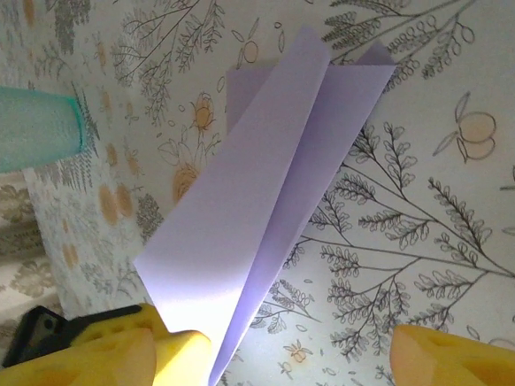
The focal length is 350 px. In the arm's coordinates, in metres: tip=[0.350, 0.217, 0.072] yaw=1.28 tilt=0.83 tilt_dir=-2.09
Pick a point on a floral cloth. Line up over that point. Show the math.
Floral cloth: pixel (426, 234)
Spot straight below the gripper: (382, 276)
Offset right in the picture ≈ 0.014 m
Offset up in the picture ≈ 0.020 m
Picture right, in the arm's axes = (cos(yaw), sin(yaw)) = (cos(1.28), sin(1.28)) = (0.287, 0.958)
Picture up, in the arm's axes = (-sin(yaw), cos(yaw)) = (-0.958, 0.287)
Move = offset right × picture right + offset up × picture up = 0.014 × (0.287, 0.958) + 0.020 × (-0.958, 0.287) = (-0.015, 0.019) m
Goal = tip + move = (0.350, 0.217) + (-0.015, 0.019) = (0.335, 0.236) m
Length of the move = √((-0.015)² + 0.019²) = 0.024 m
Lined up already (within 0.02 m)? 0.024 ≥ 0.02, so no
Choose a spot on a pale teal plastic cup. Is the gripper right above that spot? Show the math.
Pale teal plastic cup: pixel (33, 128)
Spot straight below the gripper: (382, 276)
Offset right in the picture ≈ -0.292 m
Offset up in the picture ≈ 0.055 m
Picture right, in the arm's axes = (cos(yaw), sin(yaw)) = (cos(1.28), sin(1.28)) = (0.287, 0.958)
Picture up, in the arm's axes = (-sin(yaw), cos(yaw)) = (-0.958, 0.287)
Move = offset right × picture right + offset up × picture up = -0.292 × (0.287, 0.958) + 0.055 × (-0.958, 0.287) = (-0.136, -0.264) m
Goal = tip + move = (0.350, 0.217) + (-0.136, -0.264) = (0.214, -0.047) m
Length of the move = √((-0.136)² + (-0.264)²) = 0.297 m
Lined up (within 0.02 m)? 0.297 ≥ 0.02, so no
